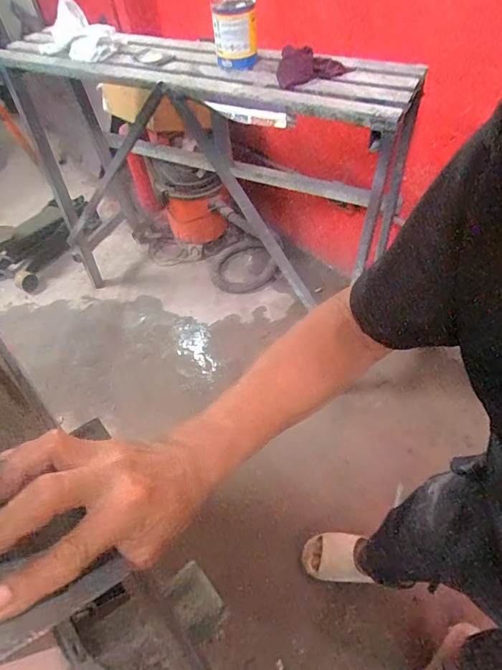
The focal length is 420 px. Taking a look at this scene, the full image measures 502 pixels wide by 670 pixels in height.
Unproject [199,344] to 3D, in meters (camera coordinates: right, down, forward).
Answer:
(-0.210, 0.039, 1.706)

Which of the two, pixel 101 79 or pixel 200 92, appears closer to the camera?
pixel 200 92

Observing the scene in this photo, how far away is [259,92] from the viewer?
102.7 cm

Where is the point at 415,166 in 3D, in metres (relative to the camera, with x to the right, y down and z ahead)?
(0.550, -0.564, 1.409)

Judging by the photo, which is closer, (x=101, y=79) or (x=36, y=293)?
(x=101, y=79)

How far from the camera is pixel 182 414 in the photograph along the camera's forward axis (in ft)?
5.019

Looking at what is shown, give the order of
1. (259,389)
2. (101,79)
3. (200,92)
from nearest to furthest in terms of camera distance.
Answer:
(259,389)
(200,92)
(101,79)

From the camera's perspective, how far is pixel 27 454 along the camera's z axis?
26.0cm

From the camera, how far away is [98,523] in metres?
0.245

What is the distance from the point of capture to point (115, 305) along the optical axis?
183.1 cm

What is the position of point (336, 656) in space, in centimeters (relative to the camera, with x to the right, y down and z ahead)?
(21.9, 82.1, 107.9)

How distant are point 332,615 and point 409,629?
0.198m

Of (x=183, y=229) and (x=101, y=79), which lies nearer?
(x=101, y=79)

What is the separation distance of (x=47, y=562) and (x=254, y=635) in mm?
1119

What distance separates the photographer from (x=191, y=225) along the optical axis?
193.0 centimetres

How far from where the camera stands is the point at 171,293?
1.887 metres

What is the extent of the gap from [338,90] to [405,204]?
55.7cm

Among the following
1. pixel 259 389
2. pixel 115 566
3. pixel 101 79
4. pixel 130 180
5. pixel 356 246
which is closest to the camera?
pixel 115 566

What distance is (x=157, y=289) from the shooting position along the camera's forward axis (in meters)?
1.903

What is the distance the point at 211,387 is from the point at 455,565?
109.6 centimetres

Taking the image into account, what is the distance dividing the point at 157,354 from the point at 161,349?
29 mm

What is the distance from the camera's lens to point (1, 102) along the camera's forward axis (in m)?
1.500

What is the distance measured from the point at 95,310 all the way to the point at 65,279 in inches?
10.77
